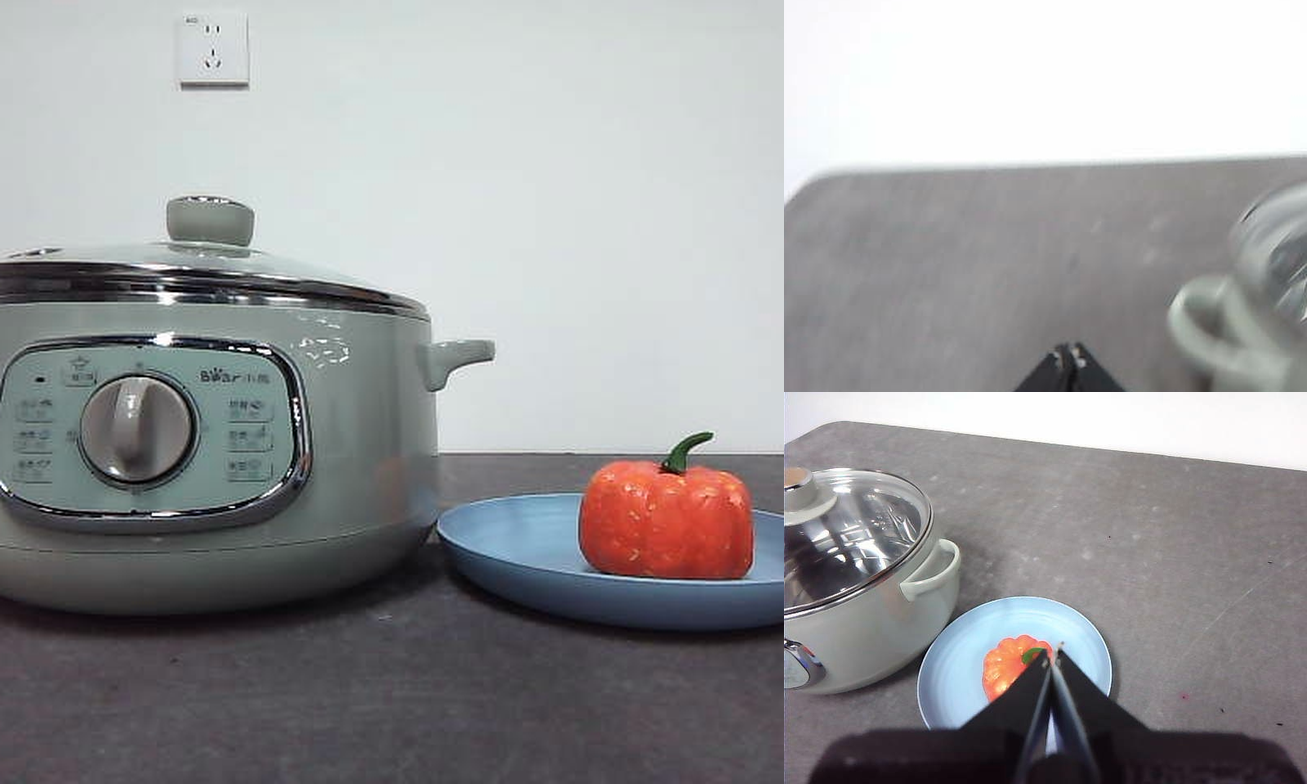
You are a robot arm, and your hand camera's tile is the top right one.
From the camera, how far is point (1272, 310)?
~256 millimetres
Depth estimate for point (1134, 322), please.
~478 millimetres
How much distance separates the camera from point (1155, 98)?
~787 millimetres
Which is more close to camera, point (882, 295) or point (890, 120)?
point (882, 295)
What's the distance from my viewpoint to point (1071, 274)?
~547 millimetres
Checking: how far is point (1077, 118) from point (1071, 274)?
~307 millimetres
